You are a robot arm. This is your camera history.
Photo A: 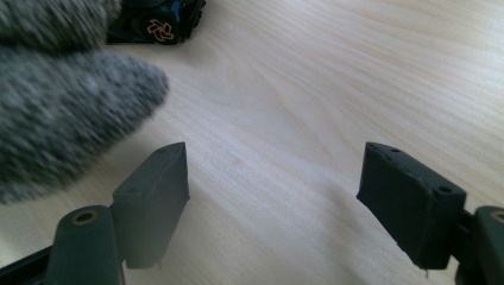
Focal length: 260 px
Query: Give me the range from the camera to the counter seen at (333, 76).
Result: 15.3 cm
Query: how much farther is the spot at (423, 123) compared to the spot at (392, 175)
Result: 6.6 cm
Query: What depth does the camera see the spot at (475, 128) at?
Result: 13.4 cm
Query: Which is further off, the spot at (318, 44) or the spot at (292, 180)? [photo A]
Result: the spot at (318, 44)
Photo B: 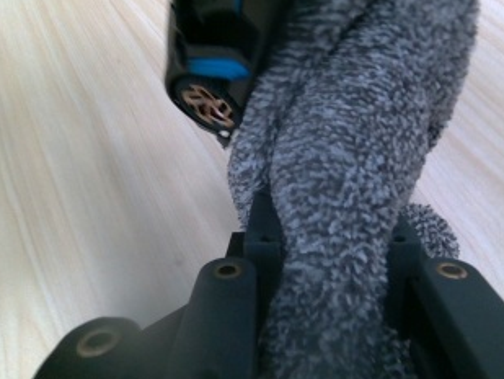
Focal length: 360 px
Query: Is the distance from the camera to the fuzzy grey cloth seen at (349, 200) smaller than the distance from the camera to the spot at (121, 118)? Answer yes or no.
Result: yes
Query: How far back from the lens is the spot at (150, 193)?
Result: 19.3 cm
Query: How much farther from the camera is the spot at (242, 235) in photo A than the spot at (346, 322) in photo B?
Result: 5.2 cm
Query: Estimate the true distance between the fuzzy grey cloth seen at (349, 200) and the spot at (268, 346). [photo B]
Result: 3.2 cm
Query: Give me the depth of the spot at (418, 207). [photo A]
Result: 6.1 cm
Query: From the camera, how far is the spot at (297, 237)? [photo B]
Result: 7.1 cm
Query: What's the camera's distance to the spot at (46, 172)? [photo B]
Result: 21.9 cm
